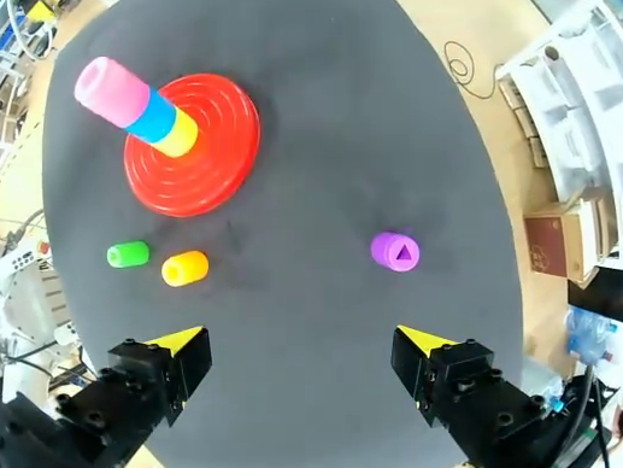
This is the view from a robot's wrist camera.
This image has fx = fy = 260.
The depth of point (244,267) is 27 cm.
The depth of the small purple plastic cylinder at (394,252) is 21 cm.
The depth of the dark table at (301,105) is 26 cm.
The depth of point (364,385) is 27 cm.
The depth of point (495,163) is 101 cm.
